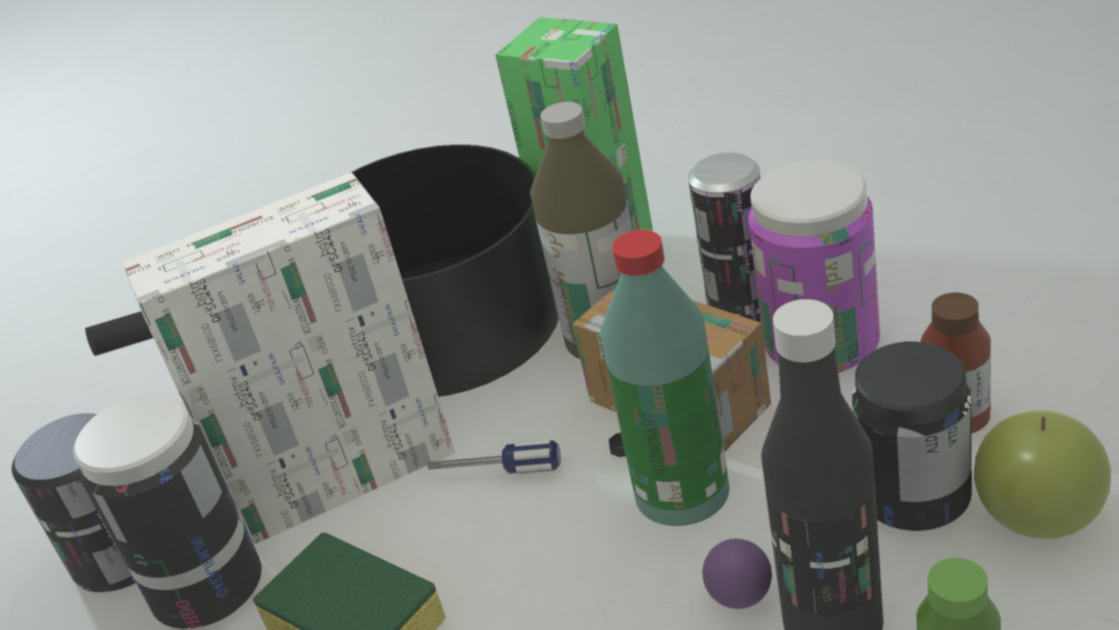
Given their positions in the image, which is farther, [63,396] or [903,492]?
[63,396]

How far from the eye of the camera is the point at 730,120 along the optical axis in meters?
1.33

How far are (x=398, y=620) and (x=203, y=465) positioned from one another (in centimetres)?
15.9

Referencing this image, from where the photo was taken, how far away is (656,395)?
0.84m

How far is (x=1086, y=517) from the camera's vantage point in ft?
2.63

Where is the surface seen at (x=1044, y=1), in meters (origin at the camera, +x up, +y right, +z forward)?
(0.326, 0.504, 1.405)

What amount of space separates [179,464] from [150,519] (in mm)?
39

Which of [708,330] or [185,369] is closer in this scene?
[185,369]

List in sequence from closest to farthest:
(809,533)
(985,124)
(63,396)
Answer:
(809,533) → (63,396) → (985,124)

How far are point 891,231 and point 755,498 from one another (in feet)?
1.06

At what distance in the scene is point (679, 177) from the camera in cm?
126.0

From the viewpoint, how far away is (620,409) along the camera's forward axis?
864 mm

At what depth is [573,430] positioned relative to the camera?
1.00m

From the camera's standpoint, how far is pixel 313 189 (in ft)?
2.99

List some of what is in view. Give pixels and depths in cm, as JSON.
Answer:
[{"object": "bottle", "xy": [663, 388], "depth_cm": 83.2}]

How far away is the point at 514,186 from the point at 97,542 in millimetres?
437

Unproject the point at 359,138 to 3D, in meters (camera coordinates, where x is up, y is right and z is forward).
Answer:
(0.188, -0.213, 1.444)

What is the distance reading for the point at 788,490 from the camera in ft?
2.37
